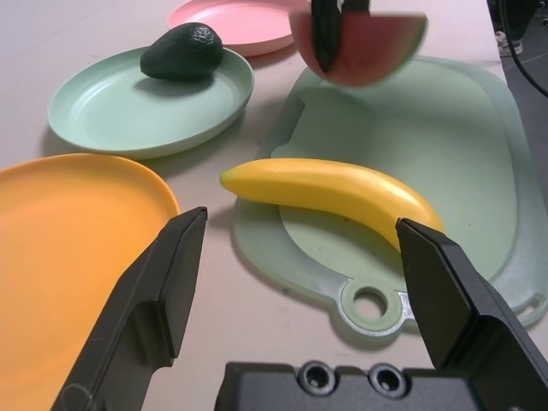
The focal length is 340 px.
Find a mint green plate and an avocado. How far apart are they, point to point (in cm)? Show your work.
Mint green plate: pixel (111, 109), depth ≈ 35.0 cm
Avocado: pixel (187, 55), depth ≈ 34.8 cm
Gap across the image ≈ 9.6 cm
Depth gap = 35.0 − 34.8 = 0.2 cm
Total distance = √(gap across the image² + depth gap²) = √(9.6² + 0.2²) = 9.6 cm
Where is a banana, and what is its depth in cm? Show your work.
Pixel: (362, 194)
Edges: (246, 163), (442, 229)
Size in pixels = √((442 − 246)² + (229 − 163)²) = 207 px
Real size ≈ 13.4 cm
Distance from the camera = focal length × real size / size in pixels = 340 × 13.4 / 207 = 22.0 cm
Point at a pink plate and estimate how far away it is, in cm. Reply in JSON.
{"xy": [252, 27], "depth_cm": 47.6}
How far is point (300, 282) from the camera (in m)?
0.210
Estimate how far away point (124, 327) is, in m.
0.073
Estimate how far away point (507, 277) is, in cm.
20.5
